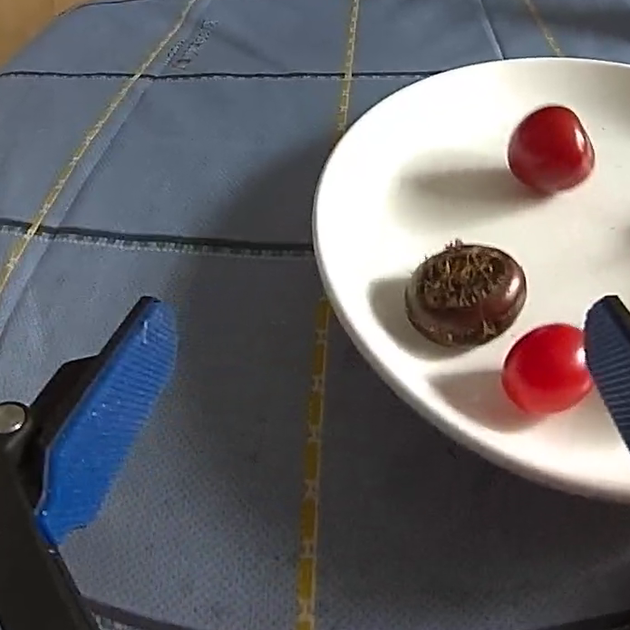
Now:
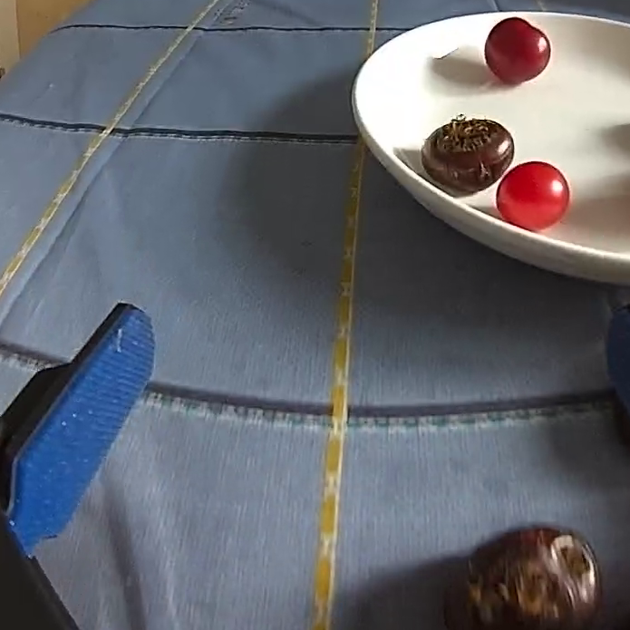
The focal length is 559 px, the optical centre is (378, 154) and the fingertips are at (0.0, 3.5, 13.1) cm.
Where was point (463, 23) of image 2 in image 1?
[464, 81]
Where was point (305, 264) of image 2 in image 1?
[260, 449]
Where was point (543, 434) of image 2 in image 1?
out of view
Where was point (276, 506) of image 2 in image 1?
out of view
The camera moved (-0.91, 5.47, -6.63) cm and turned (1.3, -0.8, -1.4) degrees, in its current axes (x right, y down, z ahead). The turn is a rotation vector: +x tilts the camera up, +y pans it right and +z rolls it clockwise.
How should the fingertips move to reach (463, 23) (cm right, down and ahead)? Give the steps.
Match in image 1: (464, 81)
Lens distortion: small
With the camera's turn undone = (464, 81) rotated by (-1.3, 0.8, 1.4) degrees = (473, 96)
Shift in y = 96 - 23 = 73 px
Pixels from centre = 96 - 154 = -58 px
Depth = (focal length × move down - pixels from centre × move ahead) / shift = (559 × 5.47 - (-58) × (-6.63)) / 73 = (3057.73 - 384.54) / 73 = 2673.19 / 73 = 36.6 cm
Right of the camera ≈ 5.7 cm
Down from the camera ≈ -8.9 cm
Offset = (right, down, depth) - fingertips = (5.7, -8.9, 36.6) - (0.0, 3.5, 13.1) = (5.7, -12.4, 23.5) cm
If I closed now, would that point be between the fingertips? no
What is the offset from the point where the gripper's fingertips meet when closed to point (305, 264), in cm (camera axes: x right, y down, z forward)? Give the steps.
Match in image 1: (260, 449)
Lens distortion: too large to triangulate
Estimated depth ≈ 22.8 cm
Right of the camera = (x - centre x) × depth / focal length = (305 - 378) × 22.8 / 559 = -3.0 cm
Down from the camera = (y - centre y) × depth / focal length = (264 - 154) × 22.8 / 559 = 4.5 cm
Offset = (right, down, depth) - fingertips = (-3.0, 4.5, 22.8) - (0.0, 3.5, 13.1) = (-3.0, 1.0, 9.7) cm
If I closed now, would that point be between the fingertips? no
